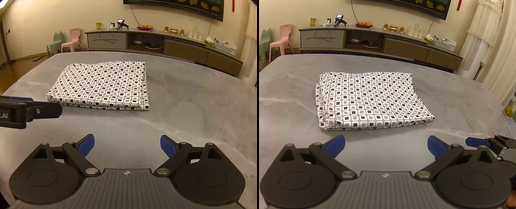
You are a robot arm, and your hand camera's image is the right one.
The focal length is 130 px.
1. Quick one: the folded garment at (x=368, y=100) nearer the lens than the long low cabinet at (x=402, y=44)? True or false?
true
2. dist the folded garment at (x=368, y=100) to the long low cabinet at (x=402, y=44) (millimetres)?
roughly 1360 millimetres
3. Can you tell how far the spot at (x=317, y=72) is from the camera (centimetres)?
roughly 37.6 centimetres
